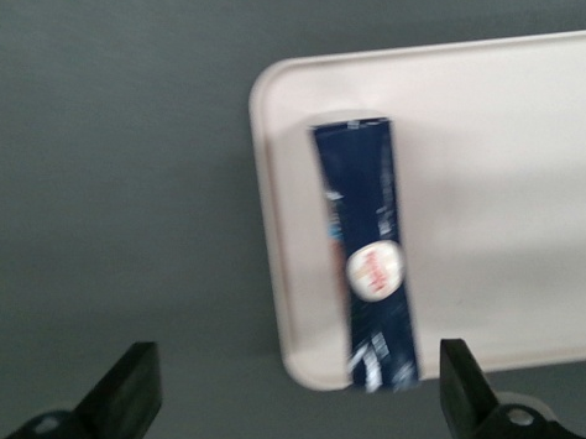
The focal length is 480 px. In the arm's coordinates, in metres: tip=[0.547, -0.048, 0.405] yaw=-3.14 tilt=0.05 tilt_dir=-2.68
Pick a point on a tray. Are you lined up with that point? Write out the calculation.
Tray: at (576, 193)
Going straight down, the gripper lands at: (300, 223)
Offset right in the picture: about 0.206 m
Offset up in the picture: about 0.018 m
Picture right, in the arm's axes = (cos(yaw), sin(yaw)) = (cos(-3.14), sin(-3.14)) = (-1.000, -0.002)
Picture up, in the arm's axes = (-sin(yaw), cos(yaw)) = (0.002, -1.000)
Move = offset right * picture right + offset up * picture up = 0.206 * (-1.000, -0.002) + 0.018 * (0.002, -1.000) = (-0.206, -0.018) m
Target = tip + move = (0.547, -0.048) + (-0.206, -0.018) = (0.341, -0.066) m
Distance to move = sqrt((-0.206)^2 + (-0.018)^2) = 0.207 m
Lined up (within 0.02 m)? 0.207 >= 0.02, so no
